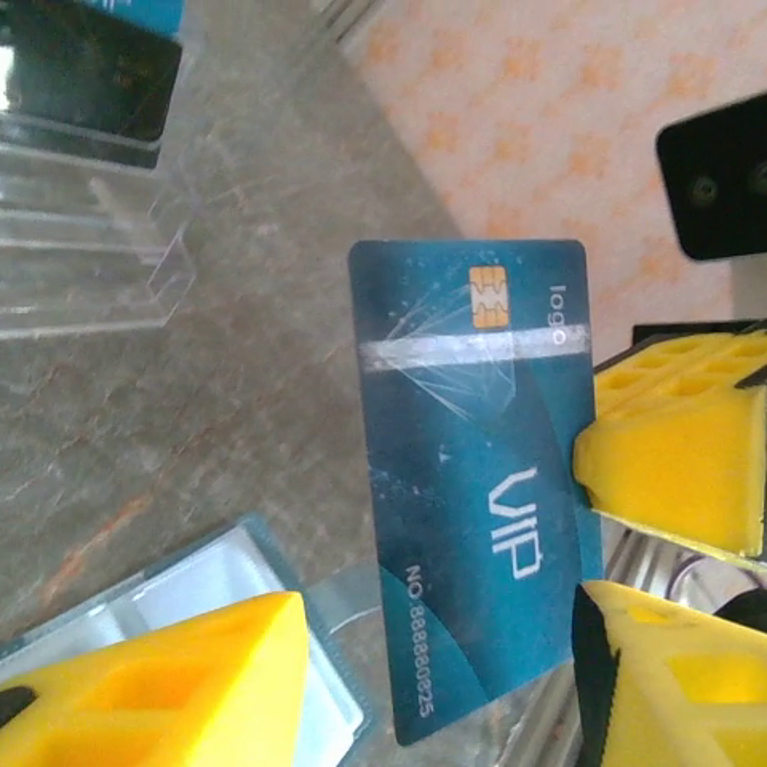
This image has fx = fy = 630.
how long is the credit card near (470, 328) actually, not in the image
3.3 in
